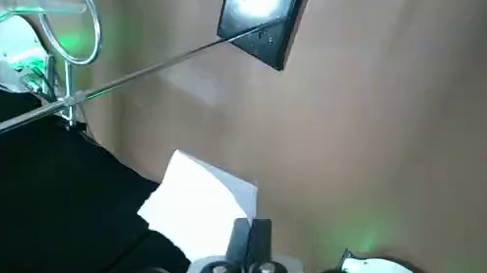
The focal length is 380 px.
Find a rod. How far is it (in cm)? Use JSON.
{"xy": [83, 95], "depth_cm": 36.7}
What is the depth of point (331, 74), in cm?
57.9
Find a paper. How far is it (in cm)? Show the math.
Position in the image: (194, 208)
Opposite edges: (176, 246), (222, 171)
Size in pixels = sqrt((222 - 176)^2 + (246 - 171)^2) = 88 px
Actual size: about 3.9 cm
Depth = focal length * actual size / size in pixels = 380 * 3.9 / 88 = 16.8 cm
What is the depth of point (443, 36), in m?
0.475
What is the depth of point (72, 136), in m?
1.025
